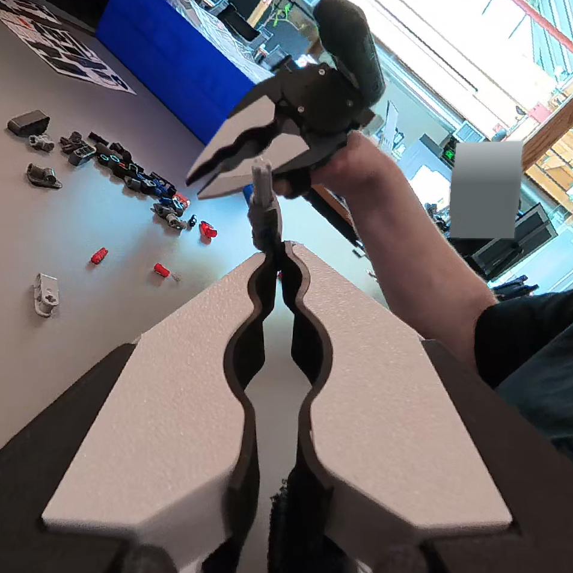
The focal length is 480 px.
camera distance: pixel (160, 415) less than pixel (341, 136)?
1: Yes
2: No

1

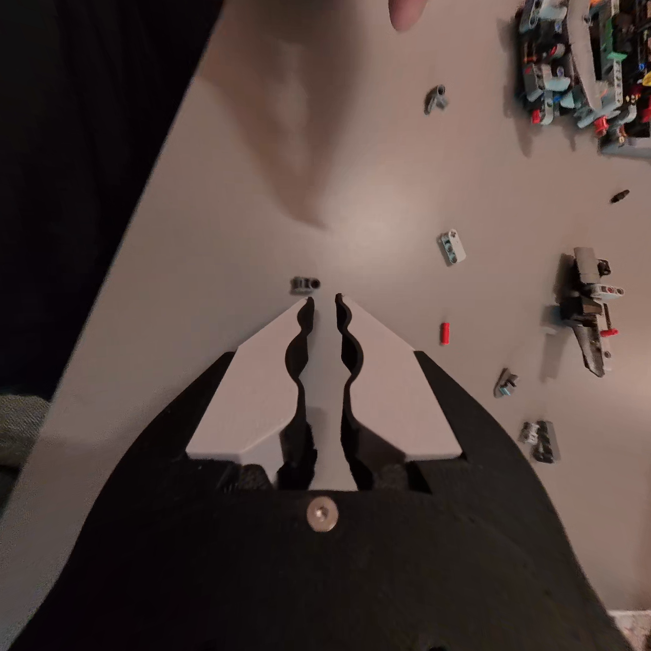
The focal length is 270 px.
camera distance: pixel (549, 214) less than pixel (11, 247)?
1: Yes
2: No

2

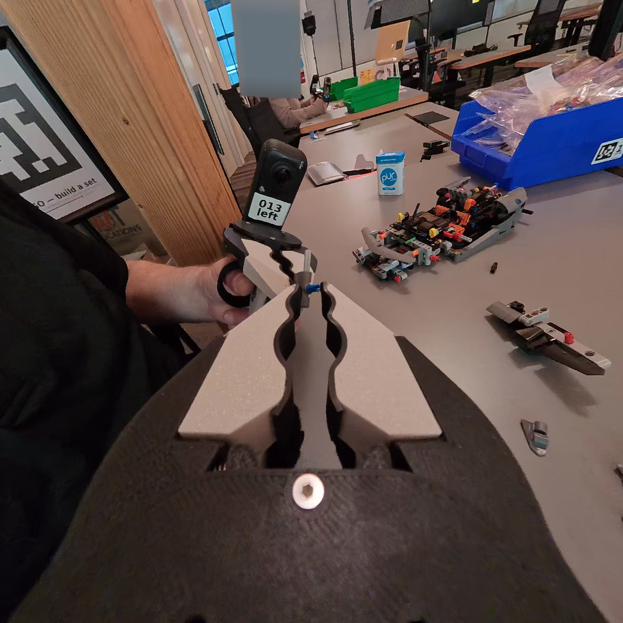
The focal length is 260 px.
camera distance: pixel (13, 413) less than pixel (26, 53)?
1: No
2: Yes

2

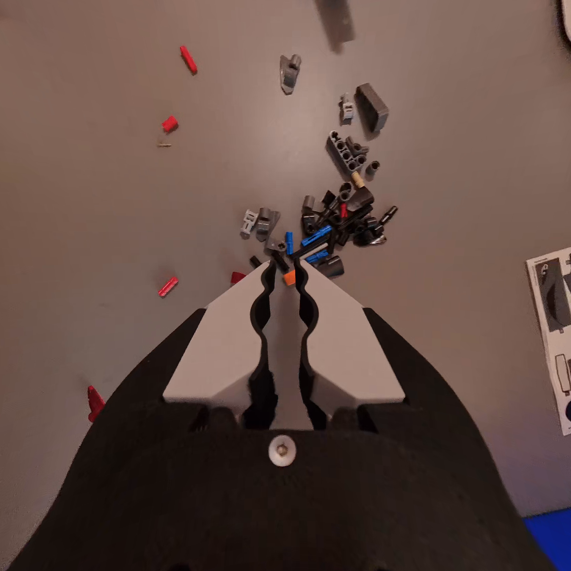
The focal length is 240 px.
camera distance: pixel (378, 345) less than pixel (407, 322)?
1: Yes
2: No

1

